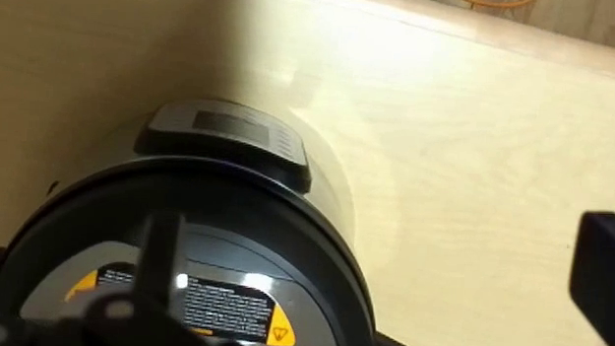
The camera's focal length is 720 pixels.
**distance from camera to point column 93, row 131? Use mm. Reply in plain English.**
672mm or so.

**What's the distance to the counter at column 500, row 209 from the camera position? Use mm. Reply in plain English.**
718mm or so.

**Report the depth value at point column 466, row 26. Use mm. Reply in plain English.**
About 669mm from the camera.

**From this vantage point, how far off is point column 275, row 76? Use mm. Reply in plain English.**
Roughly 668mm from the viewpoint.

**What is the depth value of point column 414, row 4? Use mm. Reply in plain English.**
Around 662mm.

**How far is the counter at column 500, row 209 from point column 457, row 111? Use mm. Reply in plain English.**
The distance is about 108mm.

